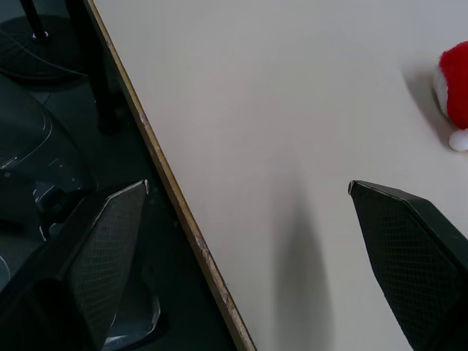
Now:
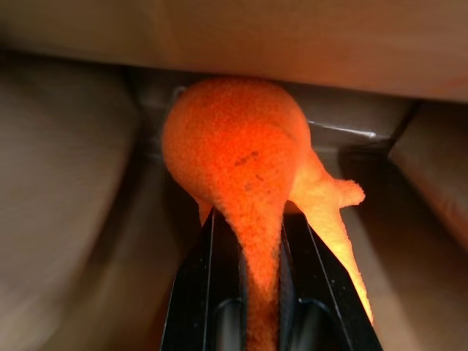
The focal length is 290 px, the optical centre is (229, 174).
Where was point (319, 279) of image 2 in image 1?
on the gripper
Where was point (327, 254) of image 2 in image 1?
on the gripper
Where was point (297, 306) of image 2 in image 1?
on the gripper
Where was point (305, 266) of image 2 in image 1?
on the gripper
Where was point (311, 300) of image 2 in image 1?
on the gripper
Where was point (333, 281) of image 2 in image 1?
on the gripper
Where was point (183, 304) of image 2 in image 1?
on the gripper
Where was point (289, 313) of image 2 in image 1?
on the gripper
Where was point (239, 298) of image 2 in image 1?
on the gripper
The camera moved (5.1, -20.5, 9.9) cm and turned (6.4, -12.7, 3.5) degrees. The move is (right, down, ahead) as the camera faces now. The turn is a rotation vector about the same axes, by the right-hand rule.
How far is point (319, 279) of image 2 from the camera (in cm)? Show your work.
Same point in image 1: it moves with the camera, so can't triangulate
Depth ≈ 6.4 cm
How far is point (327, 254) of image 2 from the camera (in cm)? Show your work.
Same point in image 1: it moves with the camera, so can't triangulate
Depth ≈ 6.8 cm
